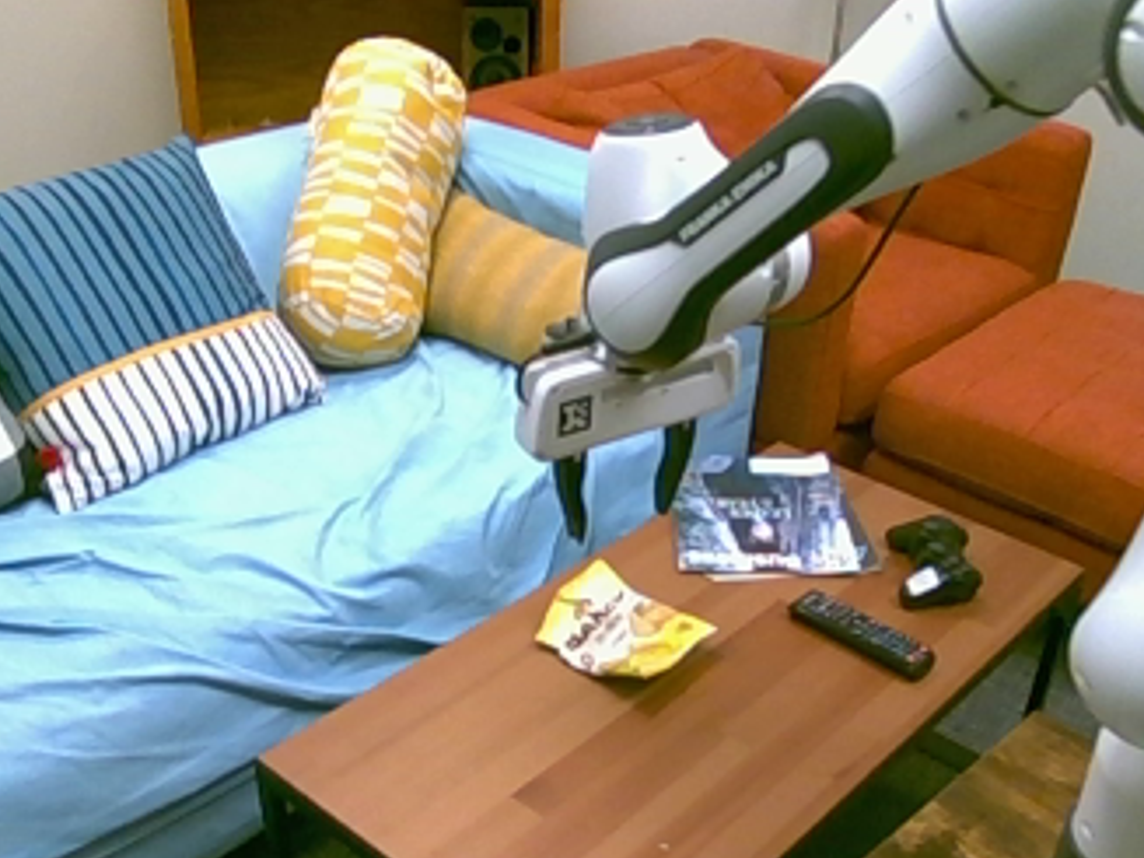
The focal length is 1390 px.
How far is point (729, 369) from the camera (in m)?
1.145
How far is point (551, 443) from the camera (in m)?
1.087
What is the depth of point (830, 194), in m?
0.803
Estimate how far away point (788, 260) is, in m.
0.961
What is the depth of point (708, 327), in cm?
92.2
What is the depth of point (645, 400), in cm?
111.7
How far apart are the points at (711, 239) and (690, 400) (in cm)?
29.3
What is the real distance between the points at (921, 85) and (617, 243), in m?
0.217
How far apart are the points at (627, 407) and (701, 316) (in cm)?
21.6
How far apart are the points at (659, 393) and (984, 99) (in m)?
0.403
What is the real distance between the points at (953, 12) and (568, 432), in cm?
44.0
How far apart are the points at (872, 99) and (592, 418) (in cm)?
37.6
